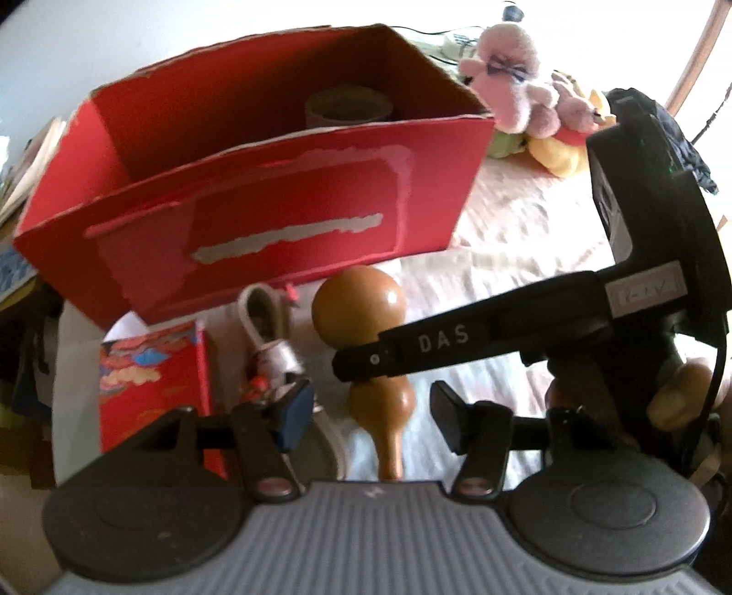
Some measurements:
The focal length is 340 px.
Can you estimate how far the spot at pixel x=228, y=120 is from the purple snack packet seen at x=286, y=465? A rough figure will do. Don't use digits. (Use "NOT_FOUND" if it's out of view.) NOT_FOUND
Determine whether the spot at pixel x=342, y=462 is positioned at a distance of less than 34 centimetres from the camera. Reply YES or NO. YES
Locate a brown roll with one point. (Use "NOT_FOUND" if it's out of view.) x=347, y=107
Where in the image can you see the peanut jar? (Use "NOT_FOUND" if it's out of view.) NOT_FOUND
Give the depth of the spot at pixel x=207, y=404 relative to the camera. A rough figure will do. Don't use digits. sixteen centimetres
Need depth of the small red patterned box from the camera. A rough figure will do. Don't use digits. (Use "NOT_FOUND" if it's out of view.) sixteen centimetres
Locate the open red cardboard box with one point. (Use "NOT_FOUND" if it's out of view.) x=256, y=192
